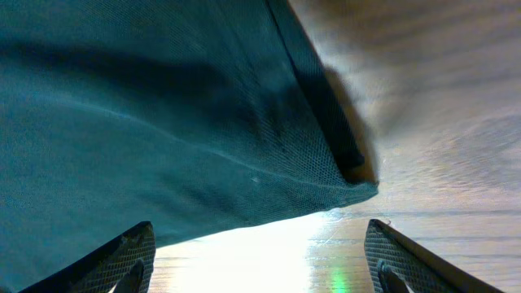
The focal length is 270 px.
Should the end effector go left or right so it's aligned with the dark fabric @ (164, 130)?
Left

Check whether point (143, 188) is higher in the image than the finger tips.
Yes

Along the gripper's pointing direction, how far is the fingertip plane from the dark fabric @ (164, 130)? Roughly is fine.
4 centimetres

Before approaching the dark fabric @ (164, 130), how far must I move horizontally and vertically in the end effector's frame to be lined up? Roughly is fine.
Left by 4 centimetres, then up by 3 centimetres

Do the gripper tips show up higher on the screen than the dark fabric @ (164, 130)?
No

